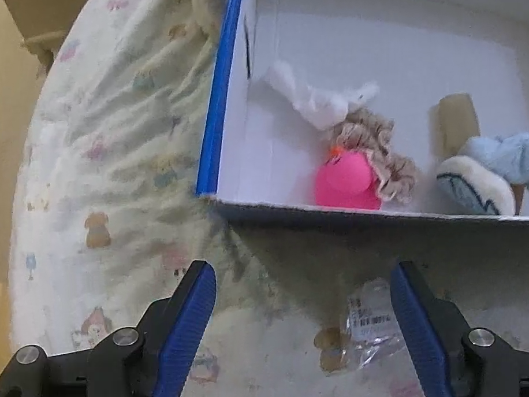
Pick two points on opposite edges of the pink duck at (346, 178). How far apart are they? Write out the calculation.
Actual size ≈ 4.0 cm
Endpoints: (315, 177), (377, 180)
Size in the image = sqrt((377 - 315)^2 + (180 - 177)^2) = 62 px
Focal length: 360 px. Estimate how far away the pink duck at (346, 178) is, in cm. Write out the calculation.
Depth = focal length * actual size / size in the image = 360 * 4.0 / 62 = 23.2 cm
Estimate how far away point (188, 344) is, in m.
0.09
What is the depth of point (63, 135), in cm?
25.0
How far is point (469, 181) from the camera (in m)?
0.22
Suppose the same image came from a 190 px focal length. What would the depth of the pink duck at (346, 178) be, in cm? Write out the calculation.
Depth = focal length * actual size / size in the image = 190 * 4.0 / 62 = 12.3 cm
